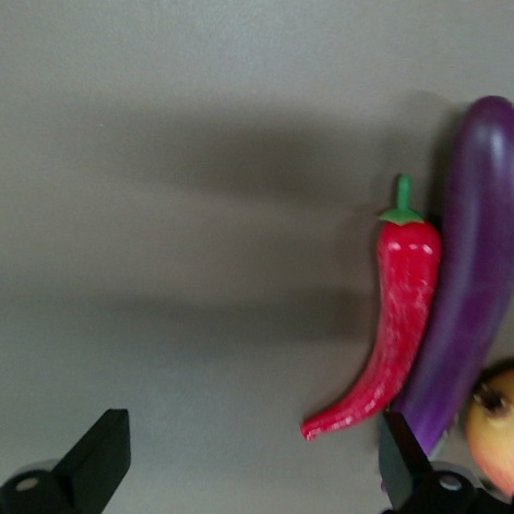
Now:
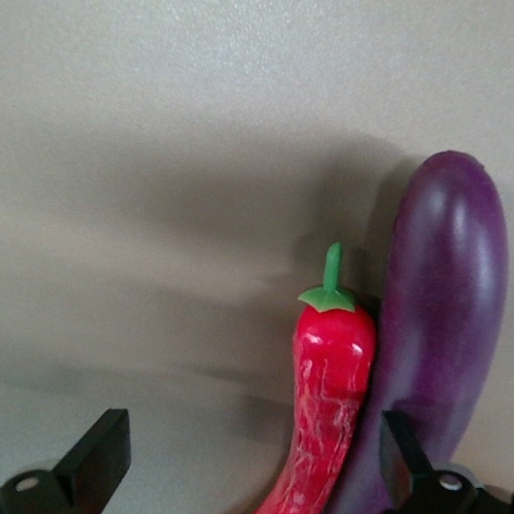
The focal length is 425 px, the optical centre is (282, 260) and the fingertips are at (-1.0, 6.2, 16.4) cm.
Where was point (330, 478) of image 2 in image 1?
[413, 350]
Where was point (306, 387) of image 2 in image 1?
[393, 282]
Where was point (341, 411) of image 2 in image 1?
[420, 297]
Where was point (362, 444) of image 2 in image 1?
[436, 320]
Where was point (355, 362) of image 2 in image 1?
[428, 259]
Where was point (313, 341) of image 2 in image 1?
[396, 246]
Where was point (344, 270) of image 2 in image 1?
[411, 194]
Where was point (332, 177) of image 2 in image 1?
[396, 125]
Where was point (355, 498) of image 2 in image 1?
[433, 361]
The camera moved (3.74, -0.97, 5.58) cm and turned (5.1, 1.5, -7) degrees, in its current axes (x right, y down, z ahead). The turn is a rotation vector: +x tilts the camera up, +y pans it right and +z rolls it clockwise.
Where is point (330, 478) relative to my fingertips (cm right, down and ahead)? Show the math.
Match in image 1: (413, 350)
Lens distortion: small
Without the rotation = (413, 350) rotated by (-5.1, -1.5, 7) degrees = (390, 405)
Shift in y = 405 − 478 = -73 px
Pixels from centre = 405 − 260 = 145 px
Depth = (focal length × move down − pixels from centre × move ahead) ÷ shift = (425 × (-0.97) − 145 × 5.58) ÷ (-73) = (-412.25 − 809.1) ÷ (-73) = -1221.35 ÷ (-73) = 16.7 cm
Right of the camera = (x − centre x) × depth ÷ focal length = (330 − 282) × 16.7 ÷ 425 = 1.9 cm
Down from the camera = (y − centre y) × depth ÷ focal length = (478 − 260) × 16.7 ÷ 425 = 8.6 cm
Offset = (right, down, depth) − fingertips = (1.9, 8.6, 16.7) − (-1.0, 6.2, 16.4) = (2.9, 2.4, 0.3) cm
Between the fingers? no
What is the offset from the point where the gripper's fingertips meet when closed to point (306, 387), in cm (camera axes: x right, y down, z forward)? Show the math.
Match in image 1: (393, 282)
Lens distortion: small
Without the rotation = (393, 282) rotated by (-5.1, -1.5, 7) degrees = (376, 333)
Shift in x = 376 − 306 = 70 px
Pixels from centre = 376 − 282 = 94 px
Depth = (focal length × move right − pixels from centre × move ahead) ÷ shift = (425 × 3.74 − 94 × 5.58) ÷ 70 = (1589.5 − 524.52) ÷ 70 = 1064.98 ÷ 70 = 15.2 cm
Right of the camera = (x − centre x) × depth ÷ focal length = (306 − 282) × 15.2 ÷ 425 = 0.9 cm
Down from the camera = (y − centre y) × depth ÷ focal length = (387 − 260) × 15.2 ÷ 425 = 4.5 cm
Offset = (right, down, depth) − fingertips = (0.9, 4.5, 15.2) − (-1.0, 6.2, 16.4) = (1.9, -1.7, -1.2) cm
Between the fingers? maybe
